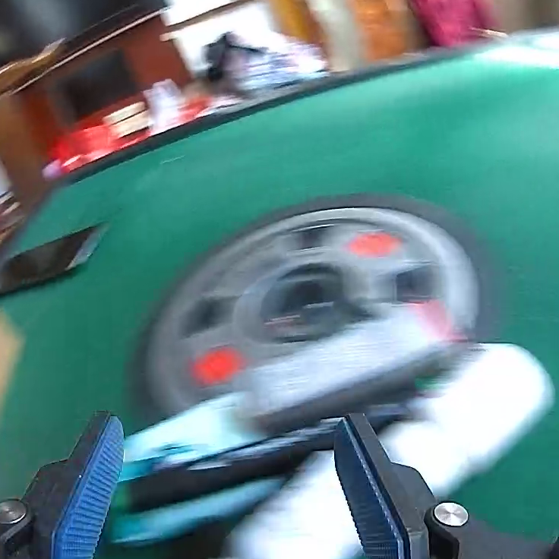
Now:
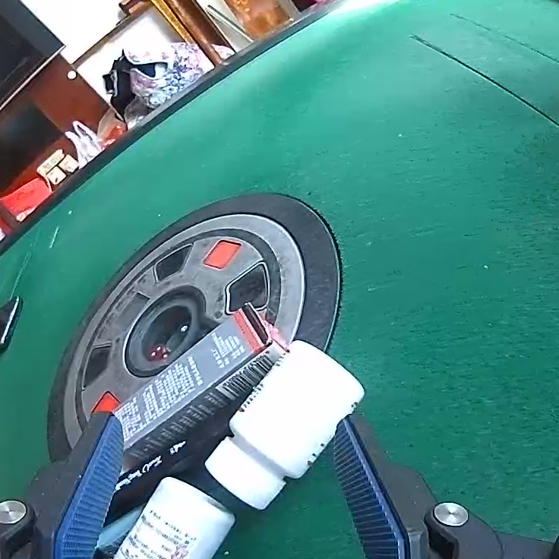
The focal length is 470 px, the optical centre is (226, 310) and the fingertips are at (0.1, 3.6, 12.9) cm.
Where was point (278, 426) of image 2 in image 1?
[467, 418]
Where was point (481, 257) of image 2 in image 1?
out of view
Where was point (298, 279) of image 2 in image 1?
[469, 290]
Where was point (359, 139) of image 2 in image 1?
[514, 181]
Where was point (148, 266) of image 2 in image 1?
[279, 233]
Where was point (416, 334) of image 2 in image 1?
out of view
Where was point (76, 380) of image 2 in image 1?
[173, 326]
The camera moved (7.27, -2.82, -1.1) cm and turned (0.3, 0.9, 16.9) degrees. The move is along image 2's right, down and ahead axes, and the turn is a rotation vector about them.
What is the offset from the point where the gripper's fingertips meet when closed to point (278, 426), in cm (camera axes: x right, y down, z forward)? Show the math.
Same point in image 1: (467, 418)
Lens distortion: too large to triangulate
Depth ≈ 16.0 cm
Right of the camera = (x − centre x) × depth / focal length = (278 − 226) × 16.0 / 470 = 1.8 cm
Down from the camera = (y − centre y) × depth / focal length = (426 − 310) × 16.0 / 470 = 3.9 cm
Offset = (right, down, depth) − fingertips = (1.8, 3.9, 16.0) − (0.1, 3.6, 12.9) = (1.7, 0.3, 3.1) cm
Would the fingertips close on that exact spot? no
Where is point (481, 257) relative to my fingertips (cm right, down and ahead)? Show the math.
Same point in image 1: out of view, so can't triangulate
Depth ≈ 18.2 cm
Right of the camera ≈ 11.1 cm
Down from the camera ≈ -2.3 cm
Offset = (right, down, depth) − fingertips = (11.1, -2.3, 18.2) − (0.1, 3.6, 12.9) = (11.0, -5.9, 5.3) cm
Would the fingertips close on that exact spot? no
